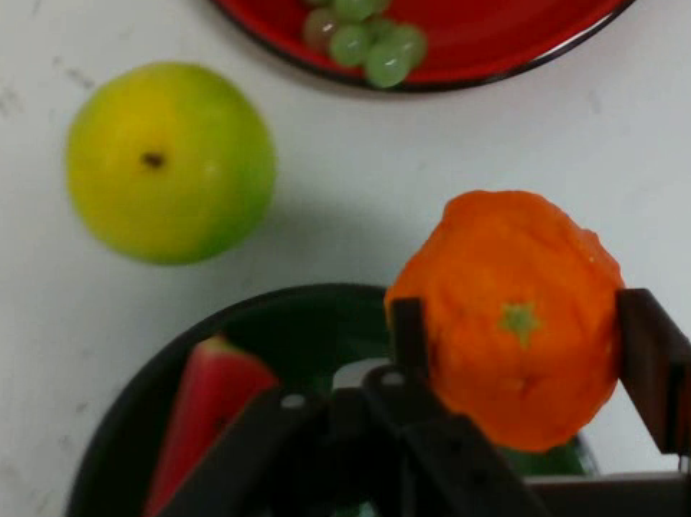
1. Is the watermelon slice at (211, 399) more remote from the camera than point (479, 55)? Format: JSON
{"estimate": false}
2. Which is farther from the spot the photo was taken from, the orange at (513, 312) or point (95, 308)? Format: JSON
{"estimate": "point (95, 308)"}
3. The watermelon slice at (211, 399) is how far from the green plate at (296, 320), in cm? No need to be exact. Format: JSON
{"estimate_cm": 6}
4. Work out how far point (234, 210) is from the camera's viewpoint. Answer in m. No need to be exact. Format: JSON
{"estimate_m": 0.34}
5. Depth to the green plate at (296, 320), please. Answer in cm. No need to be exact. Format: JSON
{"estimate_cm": 36}
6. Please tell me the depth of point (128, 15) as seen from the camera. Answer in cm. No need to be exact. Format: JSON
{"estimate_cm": 40}
